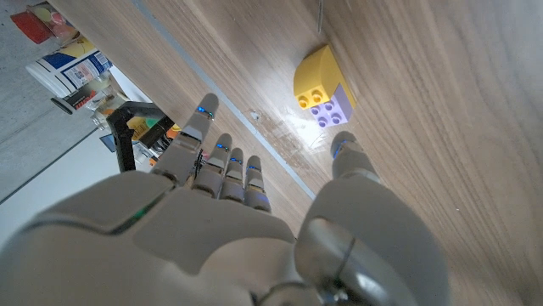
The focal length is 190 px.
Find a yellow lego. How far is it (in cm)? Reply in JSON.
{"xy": [319, 77], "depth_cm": 15.9}
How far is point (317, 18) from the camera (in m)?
0.161
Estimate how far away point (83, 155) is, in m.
1.713
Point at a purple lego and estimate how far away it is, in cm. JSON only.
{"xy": [333, 113], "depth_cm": 18.1}
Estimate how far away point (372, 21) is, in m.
0.144
